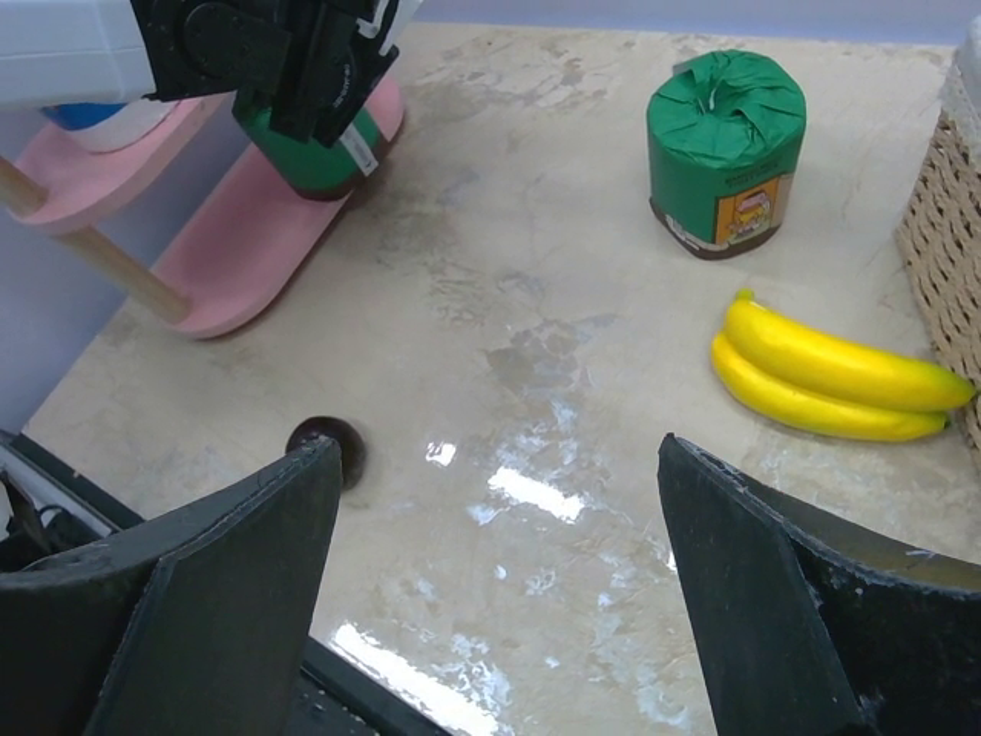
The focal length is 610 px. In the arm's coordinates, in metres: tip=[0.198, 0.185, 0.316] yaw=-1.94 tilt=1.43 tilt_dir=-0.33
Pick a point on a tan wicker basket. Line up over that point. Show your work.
Tan wicker basket: at (938, 236)
Going straight down, the gripper lands at: (635, 630)
Error right in the picture ≈ 0.234 m
Error up in the picture ≈ 0.222 m
Picture right, in the arm's axes = (cos(yaw), sin(yaw)) = (cos(-1.94), sin(-1.94)) = (-0.361, -0.933)
Picture up, in the arm's axes = (-sin(yaw), cos(yaw)) = (0.933, -0.361)
Move = error right × picture right + error up × picture up = 0.234 × (-0.361, -0.933) + 0.222 × (0.933, -0.361) = (0.123, -0.298) m
Target = tip + move = (0.198, 0.185) + (0.123, -0.298) = (0.321, -0.113) m
Distance to move = √(0.123² + (-0.298)²) = 0.322 m
Lined up to begin with (within 0.02 m)? 0.322 ≥ 0.02, so no
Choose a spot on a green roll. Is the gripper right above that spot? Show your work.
Green roll: at (727, 121)
Going straight down, the gripper lands at: (635, 630)
Error right in the picture ≈ 0.116 m
Error up in the picture ≈ 0.313 m
Picture right, in the arm's axes = (cos(yaw), sin(yaw)) = (cos(-1.94), sin(-1.94)) = (-0.361, -0.933)
Picture up, in the arm's axes = (-sin(yaw), cos(yaw)) = (0.933, -0.361)
Move = error right × picture right + error up × picture up = 0.116 × (-0.361, -0.933) + 0.313 × (0.933, -0.361) = (0.250, -0.221) m
Target = tip + move = (0.198, 0.185) + (0.250, -0.221) = (0.448, -0.036) m
Distance to move = √(0.250² + (-0.221)²) = 0.334 m
Lined up (within 0.02 m)? 0.334 ≥ 0.02, so no
